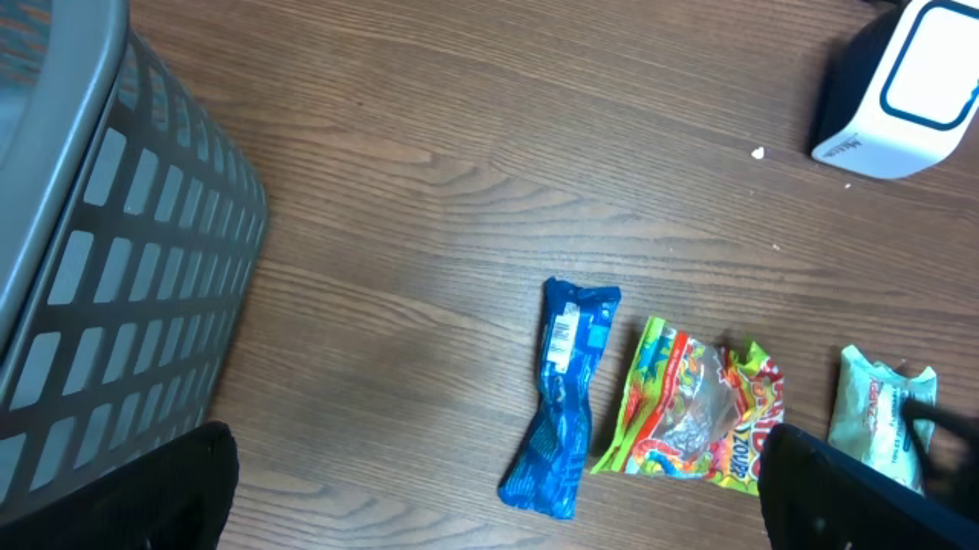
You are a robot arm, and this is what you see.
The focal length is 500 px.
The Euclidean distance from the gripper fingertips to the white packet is 0.438 m.
